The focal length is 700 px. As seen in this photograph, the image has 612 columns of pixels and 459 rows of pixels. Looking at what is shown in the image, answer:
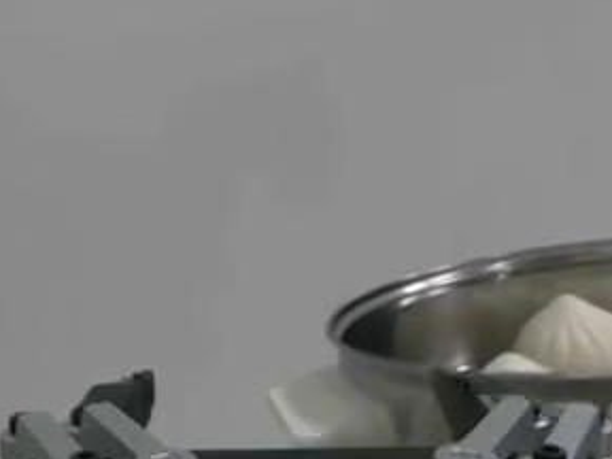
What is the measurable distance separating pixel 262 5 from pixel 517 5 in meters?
0.25

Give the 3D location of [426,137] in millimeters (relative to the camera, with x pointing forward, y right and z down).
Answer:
(685, 115, -89)

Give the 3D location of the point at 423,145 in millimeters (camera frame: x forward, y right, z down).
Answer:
(686, 113, -81)

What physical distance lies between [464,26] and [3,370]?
0.54m

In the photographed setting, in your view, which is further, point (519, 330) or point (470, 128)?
point (470, 128)

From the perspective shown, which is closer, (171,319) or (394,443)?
(394,443)

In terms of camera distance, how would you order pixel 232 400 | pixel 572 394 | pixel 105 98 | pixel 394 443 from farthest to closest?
pixel 232 400 → pixel 105 98 → pixel 394 443 → pixel 572 394

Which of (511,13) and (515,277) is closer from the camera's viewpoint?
(515,277)

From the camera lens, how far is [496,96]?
0.70 meters

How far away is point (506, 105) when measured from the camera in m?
0.70

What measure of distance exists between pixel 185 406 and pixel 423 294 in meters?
0.29

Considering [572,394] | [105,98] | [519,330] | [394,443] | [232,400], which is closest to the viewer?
[572,394]

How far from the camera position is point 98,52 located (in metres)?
0.61

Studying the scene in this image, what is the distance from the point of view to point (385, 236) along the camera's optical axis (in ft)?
2.25

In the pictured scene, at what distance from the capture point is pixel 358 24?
660 mm

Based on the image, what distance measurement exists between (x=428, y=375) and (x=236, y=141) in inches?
15.94

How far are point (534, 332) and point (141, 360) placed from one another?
1.178 ft

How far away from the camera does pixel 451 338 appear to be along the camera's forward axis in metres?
0.48

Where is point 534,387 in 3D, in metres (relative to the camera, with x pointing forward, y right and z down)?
(0.265, 0.084, 0.059)

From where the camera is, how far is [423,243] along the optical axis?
2.279 ft

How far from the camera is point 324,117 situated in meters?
0.66

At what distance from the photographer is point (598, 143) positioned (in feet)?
2.38

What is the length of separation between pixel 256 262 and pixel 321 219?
0.07 m
